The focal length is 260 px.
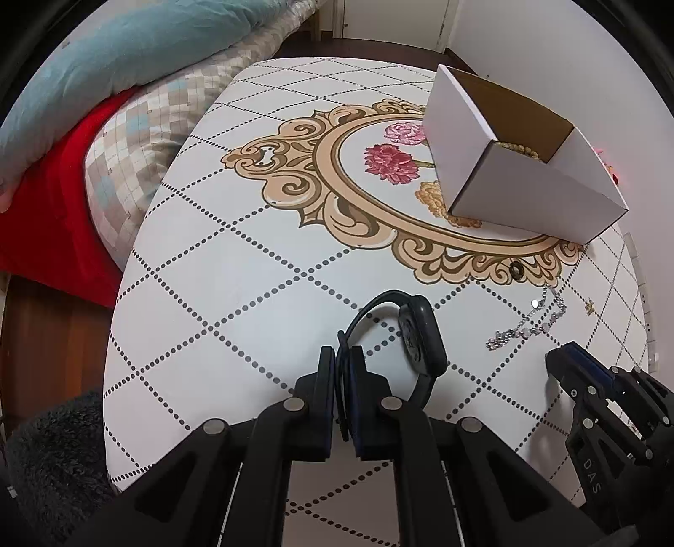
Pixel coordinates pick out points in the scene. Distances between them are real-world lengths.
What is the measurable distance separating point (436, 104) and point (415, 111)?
0.200 feet

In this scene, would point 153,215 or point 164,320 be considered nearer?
point 164,320

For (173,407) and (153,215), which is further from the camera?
(153,215)

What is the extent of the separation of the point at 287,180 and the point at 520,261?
179 mm

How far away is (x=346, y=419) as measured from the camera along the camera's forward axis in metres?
0.11

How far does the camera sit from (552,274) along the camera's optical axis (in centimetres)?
15.4

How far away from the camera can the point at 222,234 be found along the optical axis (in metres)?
0.15

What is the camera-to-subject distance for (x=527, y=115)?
0.521 feet

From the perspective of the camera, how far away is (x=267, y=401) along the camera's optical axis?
11.9 cm

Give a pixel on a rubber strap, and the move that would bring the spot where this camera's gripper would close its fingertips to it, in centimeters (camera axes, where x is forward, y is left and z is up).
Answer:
[421,337], offset (-3.5, -3.2, 1.5)

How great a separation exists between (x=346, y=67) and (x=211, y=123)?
19.4cm

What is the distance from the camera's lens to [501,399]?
12.2 cm

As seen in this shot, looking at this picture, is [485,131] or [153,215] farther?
[153,215]

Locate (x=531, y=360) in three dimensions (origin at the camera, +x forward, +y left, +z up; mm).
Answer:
(130, -127, -49)

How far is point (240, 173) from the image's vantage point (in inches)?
6.68

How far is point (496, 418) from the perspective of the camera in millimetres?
118

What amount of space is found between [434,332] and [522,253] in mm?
127

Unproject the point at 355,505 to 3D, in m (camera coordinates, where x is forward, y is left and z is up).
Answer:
(0.100, -0.009, -0.116)
